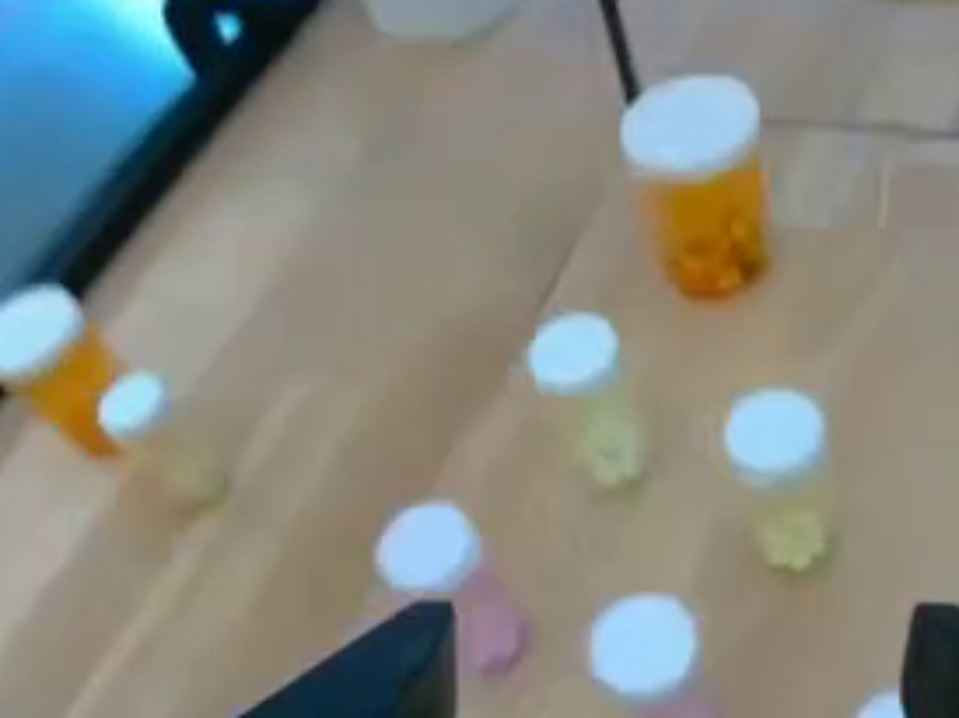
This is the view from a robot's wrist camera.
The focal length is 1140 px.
Sliding the white cap seen at [691, 117] toward the pink bottle seen at [428, 548]? Push it left or right, as the camera sees it? left
From the camera's viewpoint, on which side of the white cap seen at [691, 117] is the pink bottle seen at [428, 548] located: right or left? left
